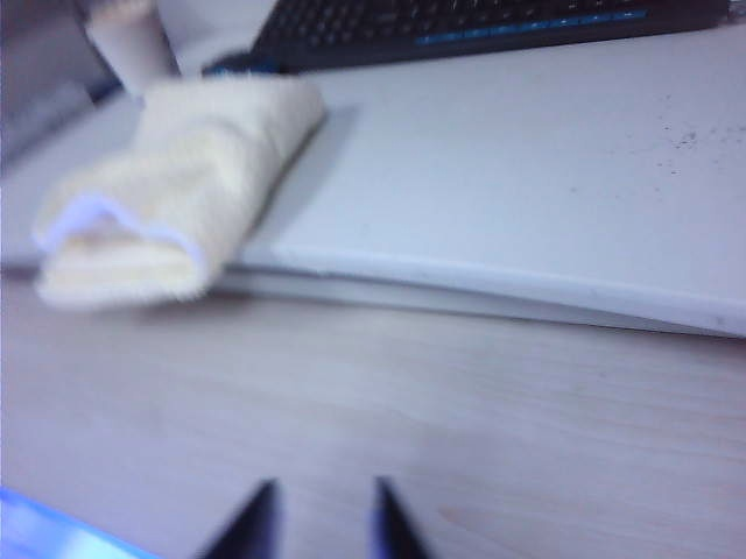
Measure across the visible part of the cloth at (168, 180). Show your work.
Real span ≈ 20.5 cm
Edge pixels: (84, 307), (238, 77)
Span in pixels = √((238 − 84)² + (307 − 77)²) = 277 px
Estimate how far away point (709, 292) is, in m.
0.20
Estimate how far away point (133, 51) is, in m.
0.53
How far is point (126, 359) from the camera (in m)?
0.38
